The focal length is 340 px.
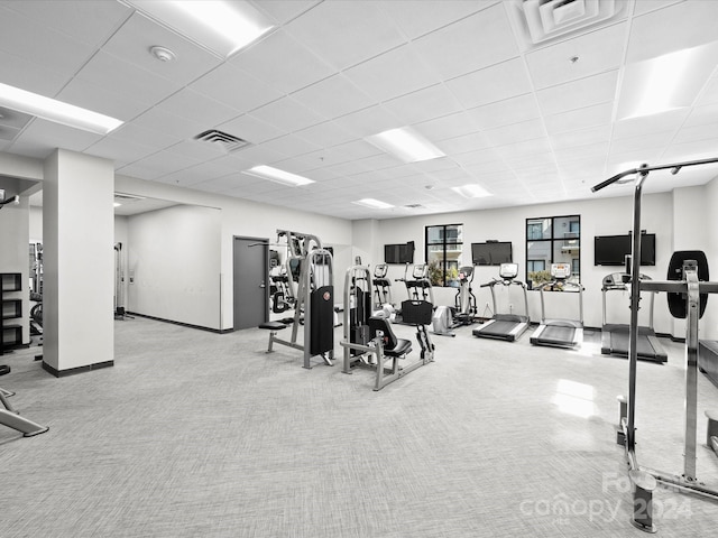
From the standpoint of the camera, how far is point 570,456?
264 cm

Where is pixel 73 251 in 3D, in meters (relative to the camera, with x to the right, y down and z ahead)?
(-3.83, -0.23, 4.54)

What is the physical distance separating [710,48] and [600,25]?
1013 millimetres

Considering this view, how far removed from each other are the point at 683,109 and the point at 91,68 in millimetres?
5403

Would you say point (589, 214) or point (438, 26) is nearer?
point (438, 26)

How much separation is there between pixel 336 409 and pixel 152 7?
11.6 ft

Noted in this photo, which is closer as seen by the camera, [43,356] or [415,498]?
[415,498]

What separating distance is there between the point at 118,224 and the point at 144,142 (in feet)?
23.7

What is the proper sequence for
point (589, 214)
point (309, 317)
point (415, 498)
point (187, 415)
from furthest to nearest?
point (589, 214) → point (309, 317) → point (187, 415) → point (415, 498)

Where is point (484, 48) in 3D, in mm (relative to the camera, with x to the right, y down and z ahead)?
(907, -1599, 2455)

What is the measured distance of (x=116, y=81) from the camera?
9.43 feet

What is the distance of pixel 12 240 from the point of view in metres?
5.97

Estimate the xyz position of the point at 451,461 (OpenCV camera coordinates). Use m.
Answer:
(0.71, 1.47, 2.58)

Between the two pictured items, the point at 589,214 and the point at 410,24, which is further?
the point at 589,214

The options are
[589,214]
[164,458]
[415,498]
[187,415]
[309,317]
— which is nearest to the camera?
[415,498]

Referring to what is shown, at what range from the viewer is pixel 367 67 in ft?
8.84

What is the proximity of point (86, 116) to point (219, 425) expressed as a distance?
3549mm

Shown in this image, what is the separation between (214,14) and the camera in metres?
2.16

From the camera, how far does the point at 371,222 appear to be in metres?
11.1

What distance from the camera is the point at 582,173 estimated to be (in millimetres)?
5684

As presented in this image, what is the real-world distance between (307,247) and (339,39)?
136 inches

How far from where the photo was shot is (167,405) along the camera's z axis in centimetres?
362

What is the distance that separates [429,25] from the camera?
2.22 meters
